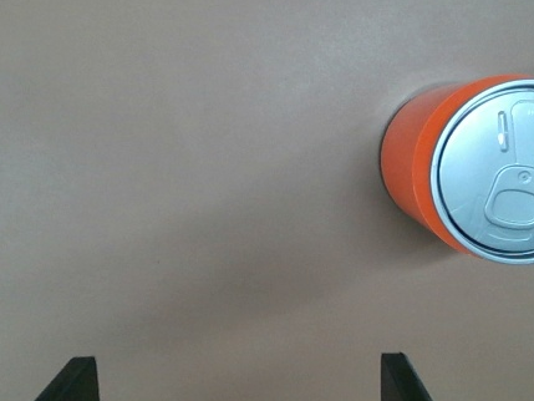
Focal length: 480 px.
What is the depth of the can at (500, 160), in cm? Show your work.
True span: about 16.8 cm
Endpoints: (500, 75), (500, 262)
Span in the image = 262 - 75 = 187 px
Depth = focal length * true span / span in the image = 480 * 16.8 / 187 = 43.1 cm
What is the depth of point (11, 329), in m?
0.686
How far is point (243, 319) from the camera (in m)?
0.667
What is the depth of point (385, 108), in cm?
61.7
